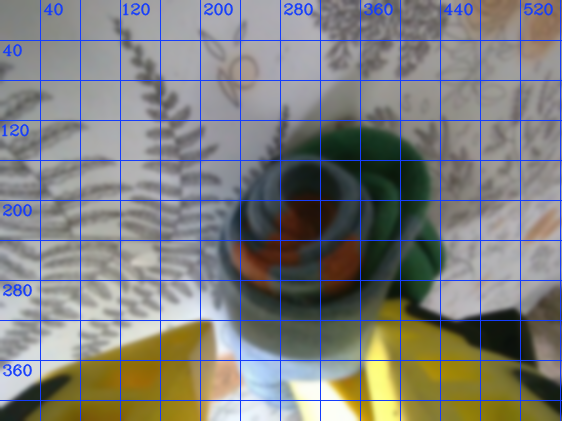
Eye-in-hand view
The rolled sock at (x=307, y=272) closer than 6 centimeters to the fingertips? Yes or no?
Yes
